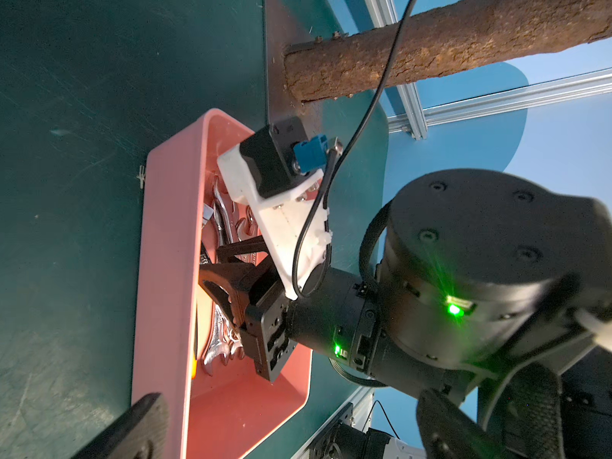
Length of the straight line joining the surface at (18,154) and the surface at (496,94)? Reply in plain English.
The distance of the surface at (18,154) from the surface at (496,94) is about 835 mm.

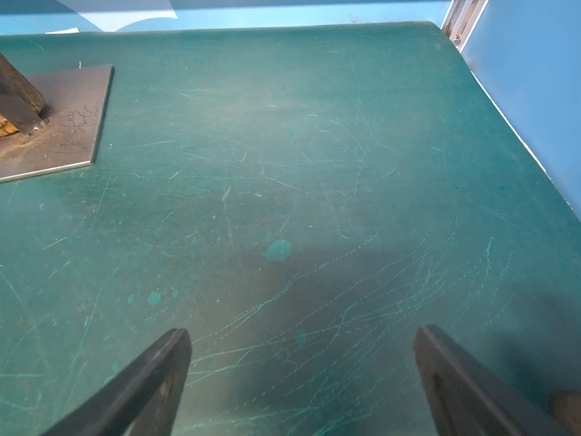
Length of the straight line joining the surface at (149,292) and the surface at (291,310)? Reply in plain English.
The distance of the surface at (149,292) from the surface at (291,310) is about 95 mm.

